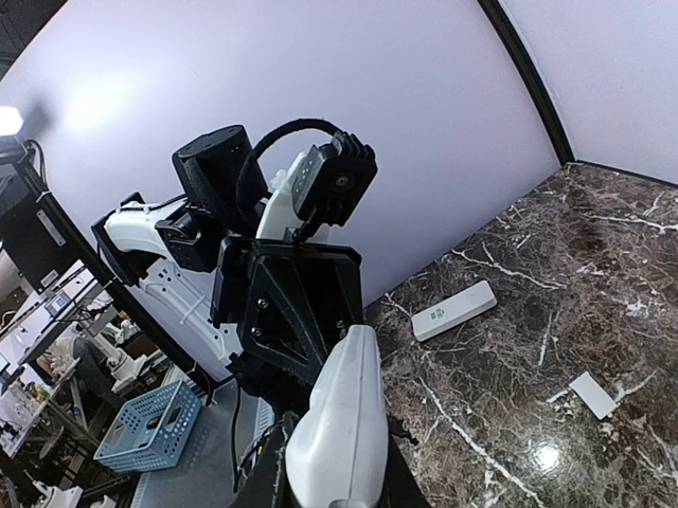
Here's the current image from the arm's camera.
The distance from the camera to the spot at x=117, y=356 is 119 centimetres.
The distance from the camera to the spot at x=464, y=361 is 46 centimetres.
The distance from the camera to the spot at x=229, y=194 is 27 centimetres.
The distance from the camera to the spot at x=120, y=32 is 54 centimetres.
The distance from the camera to the spot at x=315, y=222 is 22 centimetres.
The distance from the camera to the spot at x=59, y=259 is 74 centimetres.
Seen from the camera, the spot at x=362, y=53 lies at a depth of 61 centimetres.
